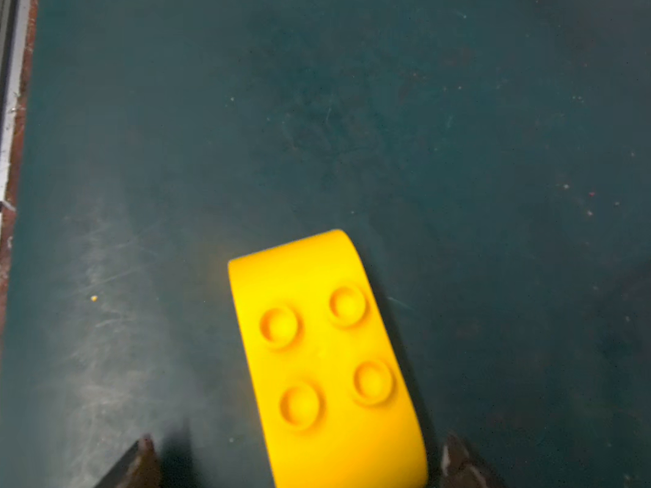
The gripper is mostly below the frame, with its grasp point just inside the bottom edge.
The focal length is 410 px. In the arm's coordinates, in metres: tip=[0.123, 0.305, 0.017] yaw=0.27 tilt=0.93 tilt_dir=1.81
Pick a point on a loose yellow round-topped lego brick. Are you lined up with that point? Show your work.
Loose yellow round-topped lego brick: at (322, 379)
Where the gripper would land, going straight down: (289, 466)
Offset right in the image: about 0.007 m
Offset up in the image: about 0.016 m
Image right, in the arm's axes = (cos(yaw), sin(yaw)) = (cos(0.27), sin(0.27)) = (0.964, 0.267)
Image up, in the arm's axes = (-sin(yaw), cos(yaw)) = (-0.267, 0.964)
Move = offset right * image right + offset up * image up = 0.007 * (0.964, 0.267) + 0.016 * (-0.267, 0.964) = (0.002, 0.017) m
Target = tip + move = (0.123, 0.305) + (0.002, 0.017) = (0.125, 0.322) m
Length of the move = sqrt(0.002^2 + 0.017^2) = 0.017 m
Lined up (within 0.02 m)? 0.017 < 0.02, so yes
